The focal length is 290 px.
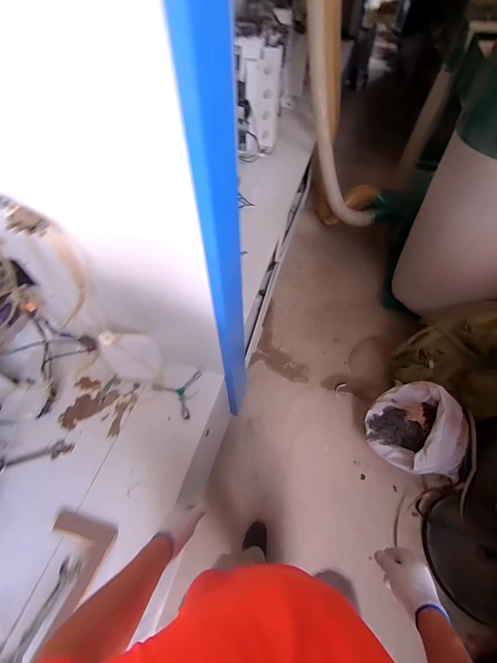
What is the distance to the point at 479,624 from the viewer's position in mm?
1051

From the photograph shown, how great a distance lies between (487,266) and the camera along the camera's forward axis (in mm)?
1519

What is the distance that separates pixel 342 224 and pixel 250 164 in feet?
2.886

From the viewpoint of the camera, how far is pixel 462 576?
3.883 feet

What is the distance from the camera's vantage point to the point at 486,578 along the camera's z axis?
3.776 feet

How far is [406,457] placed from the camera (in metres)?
1.305

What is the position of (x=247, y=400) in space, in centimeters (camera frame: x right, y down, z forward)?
(-0.7, 37.4, 158.1)

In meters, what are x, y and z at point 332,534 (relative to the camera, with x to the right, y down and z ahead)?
(0.381, 0.916, 1.325)

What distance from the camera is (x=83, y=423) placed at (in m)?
0.987

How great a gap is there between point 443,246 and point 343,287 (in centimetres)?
74.1

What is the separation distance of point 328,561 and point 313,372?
2.903ft

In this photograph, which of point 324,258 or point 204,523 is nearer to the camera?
point 204,523

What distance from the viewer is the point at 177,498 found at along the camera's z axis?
874mm

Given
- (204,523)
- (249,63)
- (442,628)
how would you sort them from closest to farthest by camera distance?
1. (442,628)
2. (204,523)
3. (249,63)

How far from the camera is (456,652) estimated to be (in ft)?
1.398

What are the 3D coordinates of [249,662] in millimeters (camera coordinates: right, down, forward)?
(1, 260, 230)

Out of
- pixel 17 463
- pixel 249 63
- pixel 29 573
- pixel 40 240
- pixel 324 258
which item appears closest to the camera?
pixel 40 240

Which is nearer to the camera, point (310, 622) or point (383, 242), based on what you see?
point (310, 622)

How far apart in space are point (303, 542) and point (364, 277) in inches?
70.90

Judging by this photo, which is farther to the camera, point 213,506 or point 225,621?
point 213,506

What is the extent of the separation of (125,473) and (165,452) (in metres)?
0.128

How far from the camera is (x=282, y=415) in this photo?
1.575 m

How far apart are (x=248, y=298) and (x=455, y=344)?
1.146 metres
